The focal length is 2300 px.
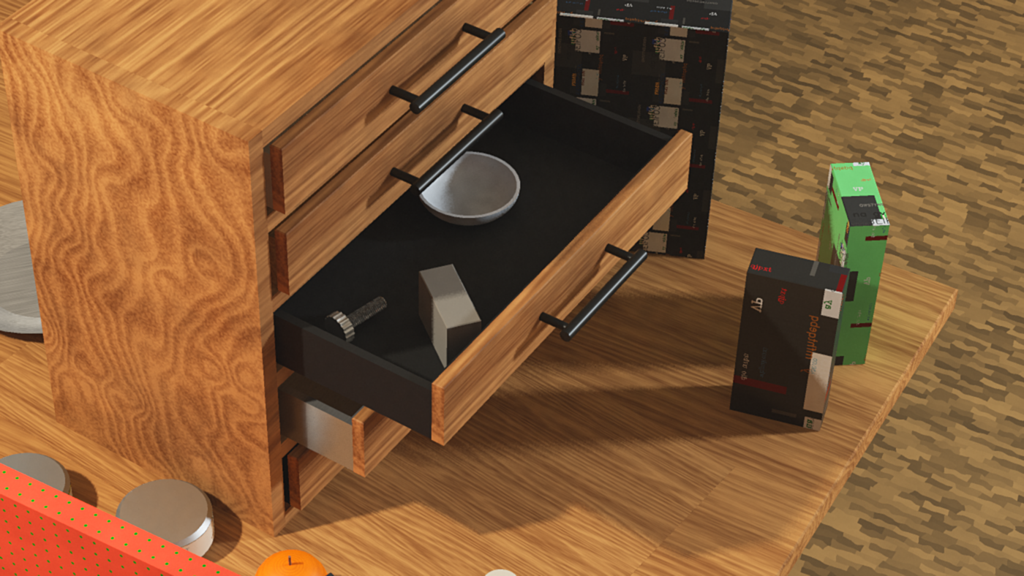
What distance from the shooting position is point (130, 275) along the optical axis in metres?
1.941

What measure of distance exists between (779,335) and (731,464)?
130 millimetres

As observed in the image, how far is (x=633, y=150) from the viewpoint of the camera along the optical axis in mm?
2122

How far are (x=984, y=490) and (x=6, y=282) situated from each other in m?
1.500

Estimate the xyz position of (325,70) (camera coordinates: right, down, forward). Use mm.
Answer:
(-147, -172, 1818)

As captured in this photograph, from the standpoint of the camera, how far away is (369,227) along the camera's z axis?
2.071 m

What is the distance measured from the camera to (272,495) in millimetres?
2015

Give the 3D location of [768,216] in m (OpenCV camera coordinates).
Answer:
(0.404, -0.114, 3.620)

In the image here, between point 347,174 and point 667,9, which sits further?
point 667,9

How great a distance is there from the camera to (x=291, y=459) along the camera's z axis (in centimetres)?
201.1

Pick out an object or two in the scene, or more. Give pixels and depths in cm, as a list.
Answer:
- bowl [472,190]: 210.8 cm
- can [171,513]: 202.2 cm

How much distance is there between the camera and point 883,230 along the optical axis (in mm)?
2119

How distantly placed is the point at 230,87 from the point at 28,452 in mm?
467

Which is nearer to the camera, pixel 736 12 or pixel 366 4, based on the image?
pixel 366 4

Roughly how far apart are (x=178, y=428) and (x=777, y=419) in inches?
22.22

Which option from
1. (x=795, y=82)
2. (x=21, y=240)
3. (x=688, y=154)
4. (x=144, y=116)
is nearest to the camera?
(x=144, y=116)

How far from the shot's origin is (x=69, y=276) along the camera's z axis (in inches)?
78.56

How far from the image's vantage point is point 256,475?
6.590ft
